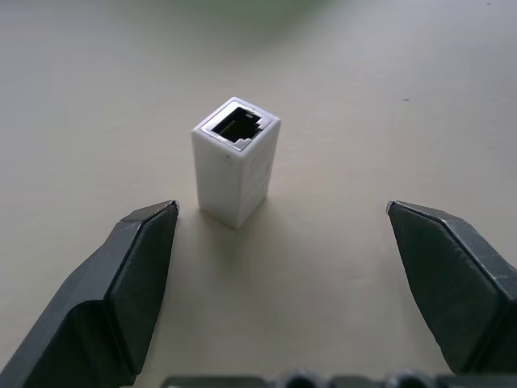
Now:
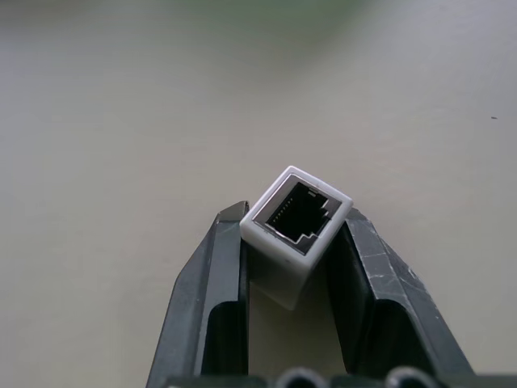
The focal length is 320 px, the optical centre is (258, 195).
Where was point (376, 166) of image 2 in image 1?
[326, 126]
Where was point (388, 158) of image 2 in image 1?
[336, 121]
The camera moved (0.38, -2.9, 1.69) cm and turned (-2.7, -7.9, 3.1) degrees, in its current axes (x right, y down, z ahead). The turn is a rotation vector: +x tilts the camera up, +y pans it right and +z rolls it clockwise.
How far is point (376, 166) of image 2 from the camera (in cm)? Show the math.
Same point in image 1: (326, 126)
Lens distortion: small
With the camera's turn undone = (326, 126) rotated by (2.7, 7.9, -3.1) degrees = (370, 102)
Parallax in y = 102 - 166 = -64 px
Pixels from centre = 102 - 195 = -93 px
Depth = (focal length * move down - pixels from centre * move ahead) / parallax = (320 * (-2.9) - (-93) * 1.69) / (-64) = (-928 - (-157.17)) / (-64) = -770.83 / (-64) = 12.0 cm
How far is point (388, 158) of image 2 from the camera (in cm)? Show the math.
Same point in image 1: (336, 121)
Lens distortion: small
With the camera's turn undone = (336, 121) rotated by (2.7, 7.9, -3.1) degrees = (381, 96)
Parallax in y = 96 - 158 = -62 px
Pixels from centre = 96 - 195 = -99 px
Depth = (focal length * move down - pixels from centre * move ahead) / parallax = (320 * (-2.9) - (-99) * 1.69) / (-62) = (-928 - (-167.31)) / (-62) = -760.69 / (-62) = 12.3 cm
